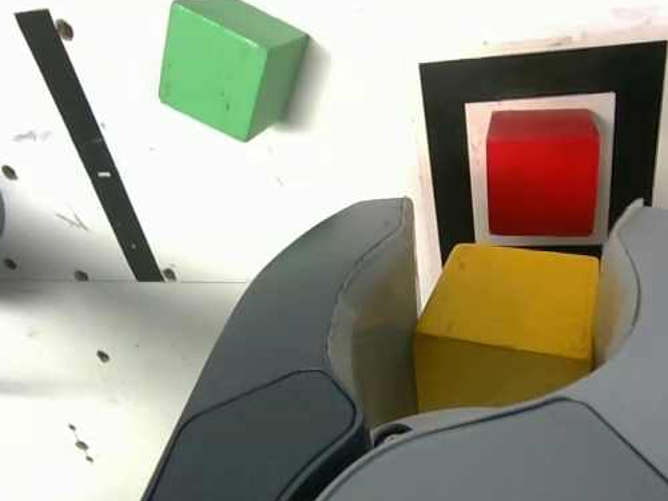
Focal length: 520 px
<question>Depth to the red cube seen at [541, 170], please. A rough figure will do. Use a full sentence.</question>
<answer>The red cube seen at [541, 170] is at a depth of 19 centimetres.</answer>
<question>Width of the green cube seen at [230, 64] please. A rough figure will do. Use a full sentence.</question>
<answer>The green cube seen at [230, 64] is approximately 6 centimetres in width.</answer>
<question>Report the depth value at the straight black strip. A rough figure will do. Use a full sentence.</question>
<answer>The picture puts the straight black strip at a depth of 27 centimetres.</answer>
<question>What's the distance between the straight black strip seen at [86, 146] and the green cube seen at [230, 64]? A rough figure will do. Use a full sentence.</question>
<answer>The straight-line distance between the straight black strip and the green cube seen at [230, 64] is 13 centimetres.</answer>
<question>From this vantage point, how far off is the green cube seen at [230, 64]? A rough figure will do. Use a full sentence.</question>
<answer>From where the picture was taken, the green cube seen at [230, 64] is about 20 centimetres away.</answer>
